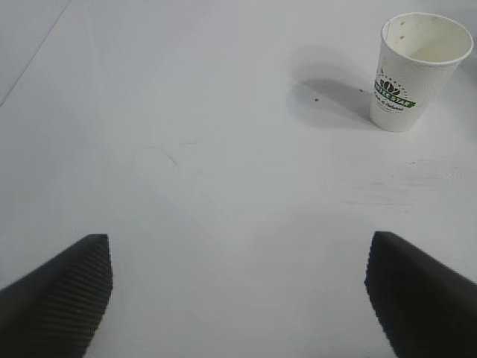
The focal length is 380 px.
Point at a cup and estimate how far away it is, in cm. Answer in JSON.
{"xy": [417, 71], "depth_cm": 37.6}
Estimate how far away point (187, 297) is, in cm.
35.5
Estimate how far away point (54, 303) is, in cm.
9.0
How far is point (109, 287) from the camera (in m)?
0.124
